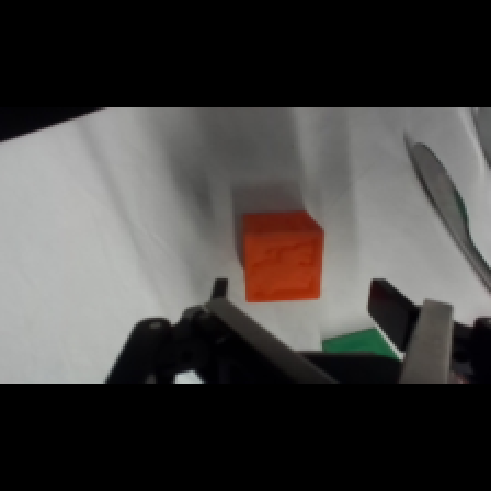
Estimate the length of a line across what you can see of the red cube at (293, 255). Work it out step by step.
Physical span: about 5.6 cm
Opposite edges: (242, 255), (321, 255)
Span in pixels = 321 - 242 = 79 px
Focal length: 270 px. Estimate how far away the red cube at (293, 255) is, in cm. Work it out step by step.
Distance = focal length * physical span / span in pixels = 270 * 5.6 / 79 = 19.1 cm
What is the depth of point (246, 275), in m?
0.19
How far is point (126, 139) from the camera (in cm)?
20.5
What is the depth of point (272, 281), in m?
0.19
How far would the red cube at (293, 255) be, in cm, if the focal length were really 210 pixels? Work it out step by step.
Distance = focal length * physical span / span in pixels = 210 * 5.6 / 79 = 14.9 cm
